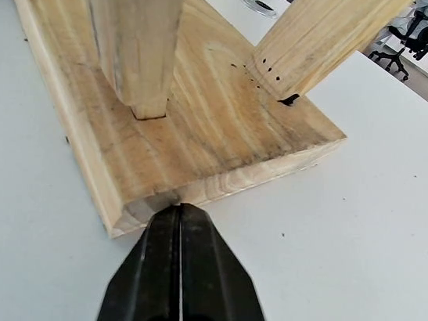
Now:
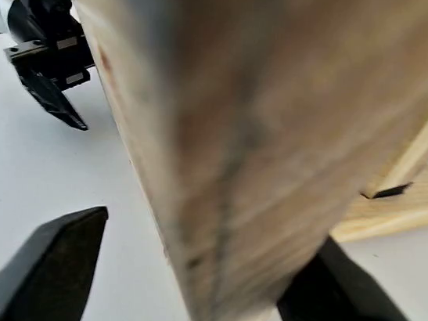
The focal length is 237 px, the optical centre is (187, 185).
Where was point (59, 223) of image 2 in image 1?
on the gripper
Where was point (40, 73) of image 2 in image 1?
out of view
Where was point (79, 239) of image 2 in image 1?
on the gripper
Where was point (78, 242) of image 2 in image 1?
on the gripper
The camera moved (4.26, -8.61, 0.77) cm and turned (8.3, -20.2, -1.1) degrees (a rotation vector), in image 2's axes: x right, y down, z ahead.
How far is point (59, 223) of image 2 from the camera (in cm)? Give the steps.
Same point in image 1: it moves with the camera, so can't triangulate
Estimated depth ≈ 7.4 cm
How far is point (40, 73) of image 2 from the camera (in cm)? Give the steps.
Same point in image 1: out of view, so can't triangulate
Estimated depth ≈ 22.9 cm
